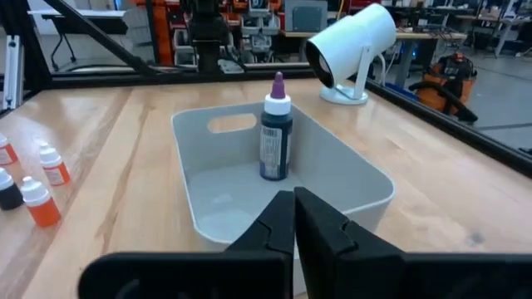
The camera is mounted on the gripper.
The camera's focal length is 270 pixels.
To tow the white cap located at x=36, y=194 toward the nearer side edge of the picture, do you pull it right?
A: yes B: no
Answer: B
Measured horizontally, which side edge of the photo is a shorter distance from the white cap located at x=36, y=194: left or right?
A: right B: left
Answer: B
